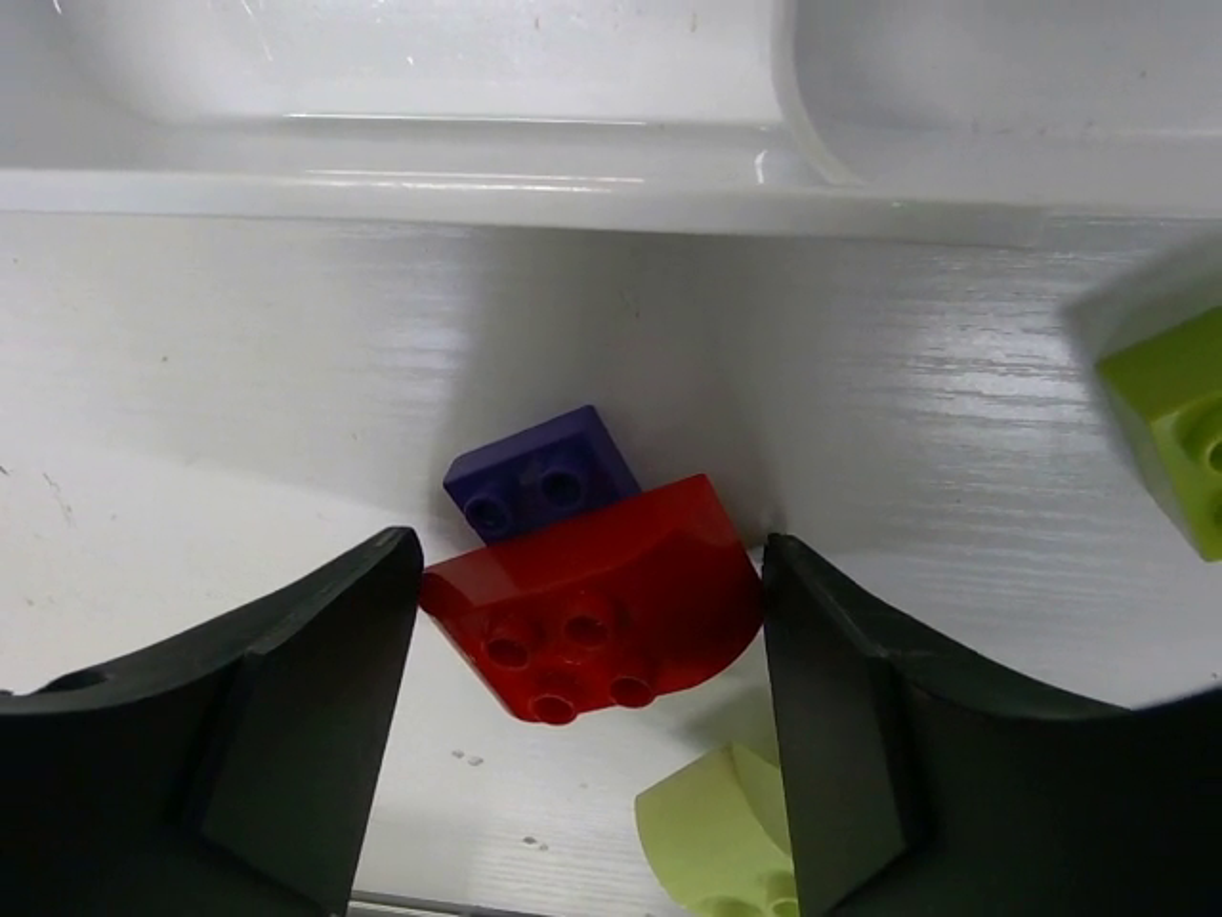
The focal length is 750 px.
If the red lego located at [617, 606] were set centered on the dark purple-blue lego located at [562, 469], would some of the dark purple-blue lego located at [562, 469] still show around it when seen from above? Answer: no
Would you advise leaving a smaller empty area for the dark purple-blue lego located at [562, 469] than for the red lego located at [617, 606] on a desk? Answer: yes
